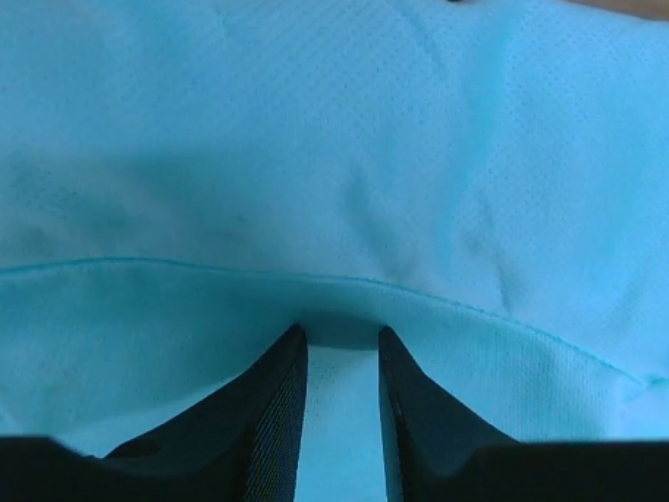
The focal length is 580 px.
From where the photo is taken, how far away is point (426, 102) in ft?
0.41

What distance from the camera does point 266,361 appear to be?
0.12 metres

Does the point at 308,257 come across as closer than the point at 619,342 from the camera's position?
Yes

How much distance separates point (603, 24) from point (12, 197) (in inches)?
5.24

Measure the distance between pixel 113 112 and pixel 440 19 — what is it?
0.07 metres

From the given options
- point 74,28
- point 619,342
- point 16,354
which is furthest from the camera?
point 619,342

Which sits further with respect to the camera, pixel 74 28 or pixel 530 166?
pixel 530 166

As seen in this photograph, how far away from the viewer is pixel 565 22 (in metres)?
0.13

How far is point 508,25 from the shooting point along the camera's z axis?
12.4cm

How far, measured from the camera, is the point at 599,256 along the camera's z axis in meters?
0.15

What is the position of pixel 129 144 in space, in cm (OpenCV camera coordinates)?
(-4.2, -2.2, 11.9)

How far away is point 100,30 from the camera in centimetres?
11.1

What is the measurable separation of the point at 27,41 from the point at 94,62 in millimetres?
12

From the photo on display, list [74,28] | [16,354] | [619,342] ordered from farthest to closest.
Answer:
[619,342] > [16,354] > [74,28]

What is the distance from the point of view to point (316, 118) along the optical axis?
123 millimetres

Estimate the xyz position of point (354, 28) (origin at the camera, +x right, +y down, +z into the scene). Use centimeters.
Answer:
(0.4, -4.5, 11.8)

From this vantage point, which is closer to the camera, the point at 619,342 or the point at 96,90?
the point at 96,90

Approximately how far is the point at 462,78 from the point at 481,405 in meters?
0.09

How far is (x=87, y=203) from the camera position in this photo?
123 mm

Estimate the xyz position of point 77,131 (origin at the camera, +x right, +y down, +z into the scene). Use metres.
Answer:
(-0.051, -0.024, 0.117)

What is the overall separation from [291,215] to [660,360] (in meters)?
0.12

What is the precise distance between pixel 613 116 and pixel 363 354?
0.09 m

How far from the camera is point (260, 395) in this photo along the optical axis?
0.10 metres
